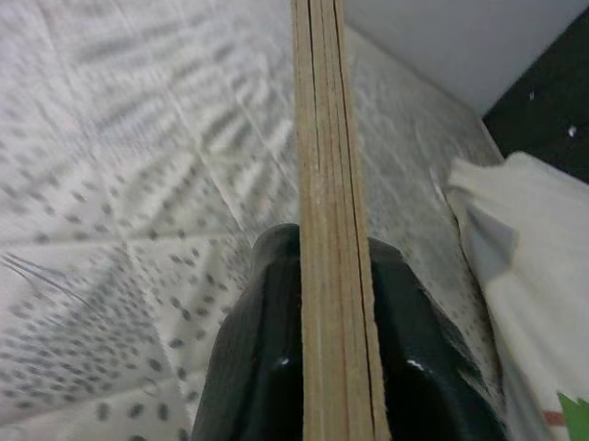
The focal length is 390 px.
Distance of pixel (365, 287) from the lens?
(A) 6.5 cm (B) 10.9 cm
(A)
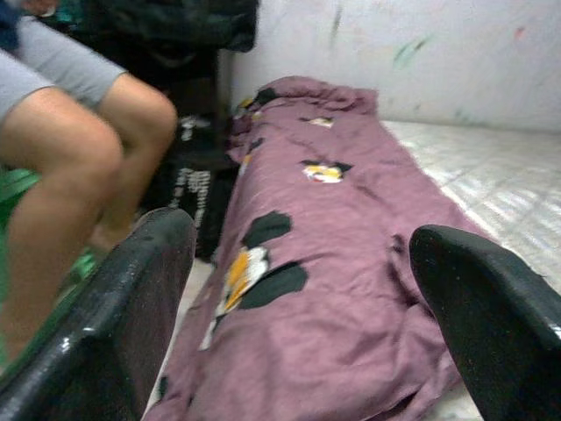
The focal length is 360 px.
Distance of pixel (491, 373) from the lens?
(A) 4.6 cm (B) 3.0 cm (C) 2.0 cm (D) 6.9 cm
(D)
